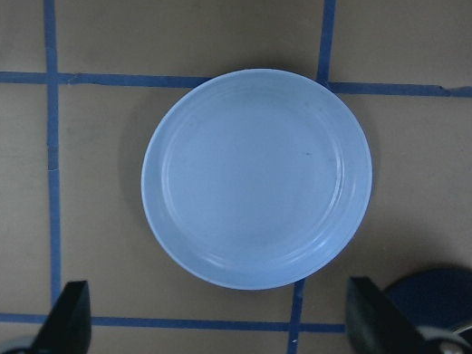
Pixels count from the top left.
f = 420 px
### How far should you strafe to line up with the blue plate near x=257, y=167?
Right 55 millimeters.

### If the hand keeps moving straight where it points, how far until the fingertips are level with the blue plate?
About 228 millimeters.

### How big a vertical shift, in the gripper frame, aims the gripper at the blue plate?
Up 4 millimeters.

